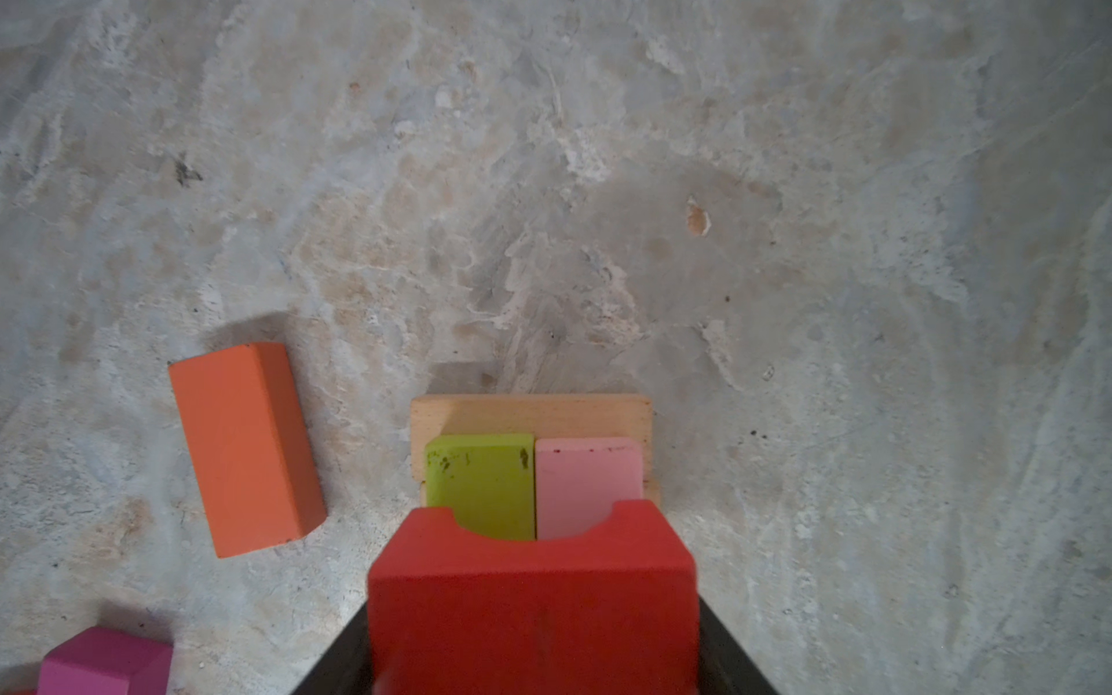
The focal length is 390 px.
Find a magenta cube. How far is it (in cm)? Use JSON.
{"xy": [106, 662], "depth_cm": 12.9}
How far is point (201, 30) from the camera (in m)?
0.132
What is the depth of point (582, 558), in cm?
7.3
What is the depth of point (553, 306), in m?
0.133
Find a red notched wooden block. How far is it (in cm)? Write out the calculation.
Position in the image: (573, 614)
Edges: (368, 597), (697, 597)
Apparent span = 697 - 368 = 329 px
True span ≈ 5.9 cm
Distance from the camera = focal length × true span / apparent span = 390 × 5.9 / 329 = 7.0 cm
